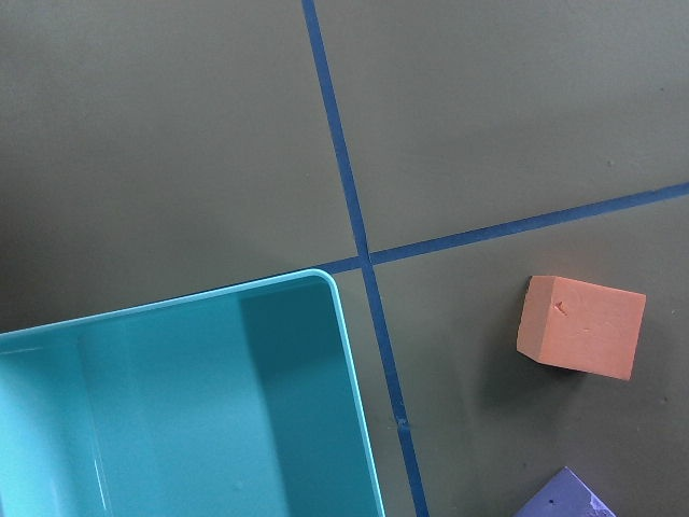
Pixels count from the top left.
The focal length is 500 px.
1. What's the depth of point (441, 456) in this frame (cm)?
40.5 centimetres, roughly.
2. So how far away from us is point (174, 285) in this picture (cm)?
About 41.6 centimetres.
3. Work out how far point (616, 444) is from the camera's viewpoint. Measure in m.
0.398 metres, roughly.
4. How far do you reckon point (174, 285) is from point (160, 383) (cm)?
It's about 8.2 centimetres.
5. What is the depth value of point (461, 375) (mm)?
404 millimetres.
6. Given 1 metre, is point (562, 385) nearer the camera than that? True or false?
True
